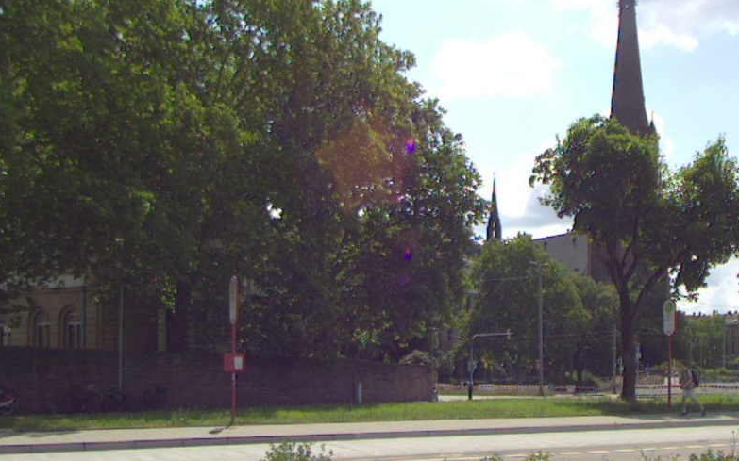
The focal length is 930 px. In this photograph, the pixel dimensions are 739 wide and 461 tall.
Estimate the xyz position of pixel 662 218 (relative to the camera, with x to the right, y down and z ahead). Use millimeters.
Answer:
(10818, -421, 34293)

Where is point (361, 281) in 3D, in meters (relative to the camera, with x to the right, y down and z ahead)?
(-0.37, 2.35, 44.12)

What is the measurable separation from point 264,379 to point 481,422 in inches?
837

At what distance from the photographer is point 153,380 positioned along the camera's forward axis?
36.6m

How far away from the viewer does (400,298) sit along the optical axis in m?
45.3

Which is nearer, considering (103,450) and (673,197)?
(103,450)

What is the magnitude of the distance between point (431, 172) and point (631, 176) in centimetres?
1494

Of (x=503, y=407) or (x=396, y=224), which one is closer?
(x=503, y=407)

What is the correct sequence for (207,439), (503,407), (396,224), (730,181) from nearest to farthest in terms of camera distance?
(207,439), (503,407), (730,181), (396,224)

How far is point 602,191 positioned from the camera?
35490 millimetres

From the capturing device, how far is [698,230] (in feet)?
113

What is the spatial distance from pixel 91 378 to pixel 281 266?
31.7 feet

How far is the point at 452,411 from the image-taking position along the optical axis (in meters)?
25.8

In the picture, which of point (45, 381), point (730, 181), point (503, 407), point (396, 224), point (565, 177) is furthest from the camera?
point (396, 224)

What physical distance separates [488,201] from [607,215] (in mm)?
13724

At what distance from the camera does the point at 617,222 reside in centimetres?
3556

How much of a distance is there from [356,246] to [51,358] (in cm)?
1824

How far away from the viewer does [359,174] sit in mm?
39721

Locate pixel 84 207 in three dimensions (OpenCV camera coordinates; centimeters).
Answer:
(-855, -60, 2861)

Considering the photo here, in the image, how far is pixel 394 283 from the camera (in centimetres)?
4497

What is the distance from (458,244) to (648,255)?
50.2 feet

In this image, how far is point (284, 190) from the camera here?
36.0 meters

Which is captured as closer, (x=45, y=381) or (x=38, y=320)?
(x=45, y=381)
